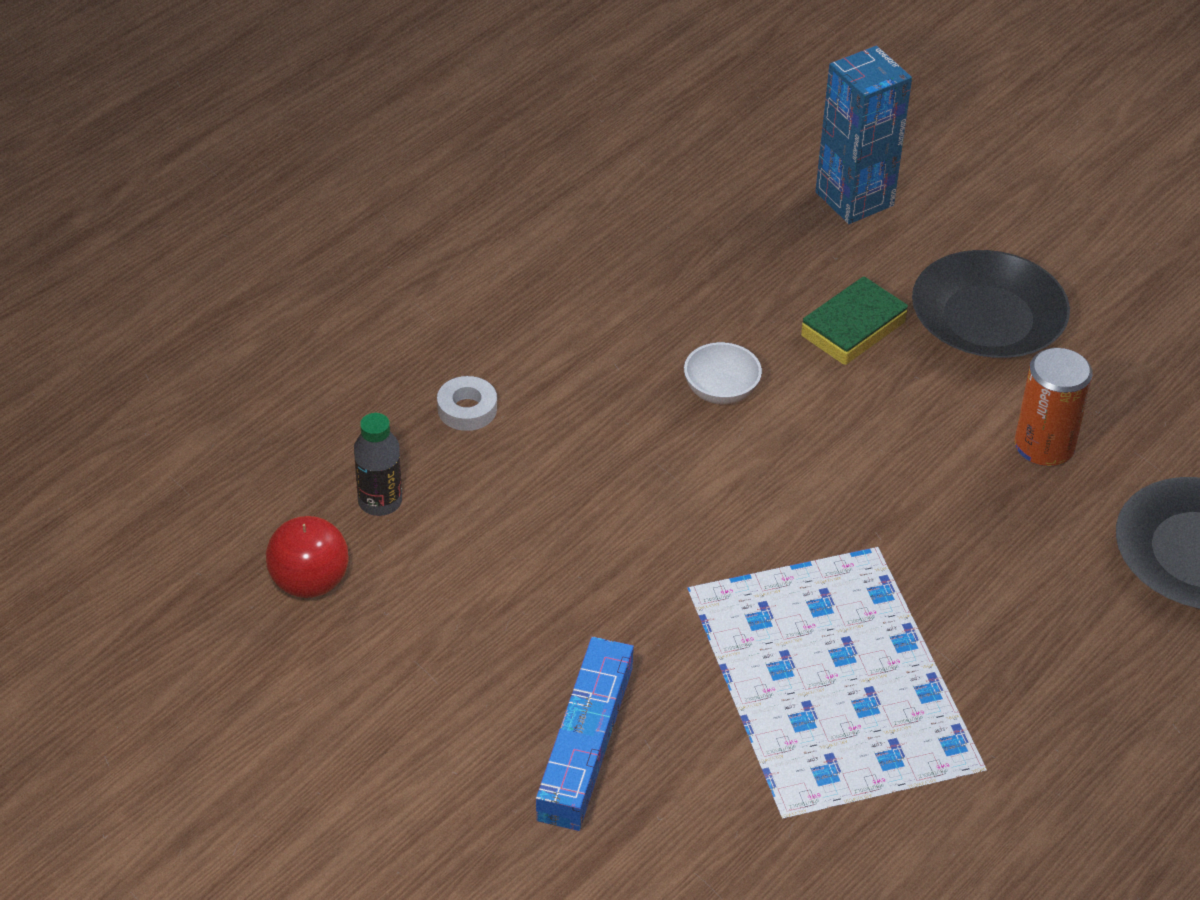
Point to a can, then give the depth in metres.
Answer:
(1053,406), 2.570 metres

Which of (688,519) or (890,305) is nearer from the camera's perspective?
(688,519)

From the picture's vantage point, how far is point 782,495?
260.4 cm

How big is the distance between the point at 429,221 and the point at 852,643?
2.566ft

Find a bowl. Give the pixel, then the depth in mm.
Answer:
(722, 372), 2724 mm

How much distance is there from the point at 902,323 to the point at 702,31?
586 mm

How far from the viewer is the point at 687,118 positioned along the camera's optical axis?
3.04 metres

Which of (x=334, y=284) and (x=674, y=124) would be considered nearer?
(x=334, y=284)

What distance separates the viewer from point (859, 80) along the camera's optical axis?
2.78m

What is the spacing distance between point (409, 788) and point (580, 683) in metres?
0.19

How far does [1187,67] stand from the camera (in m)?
3.13

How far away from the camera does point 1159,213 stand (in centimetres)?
293.1

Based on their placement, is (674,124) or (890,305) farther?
(674,124)

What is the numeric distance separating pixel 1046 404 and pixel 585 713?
0.61 meters

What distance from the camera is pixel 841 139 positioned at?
9.334ft

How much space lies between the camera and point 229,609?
2480 mm

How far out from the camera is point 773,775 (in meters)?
2.35

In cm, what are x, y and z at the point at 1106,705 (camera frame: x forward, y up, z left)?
(241.9, -25.3, -50.2)

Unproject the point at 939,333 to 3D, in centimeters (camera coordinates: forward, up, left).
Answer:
(275.4, 13.2, -38.3)
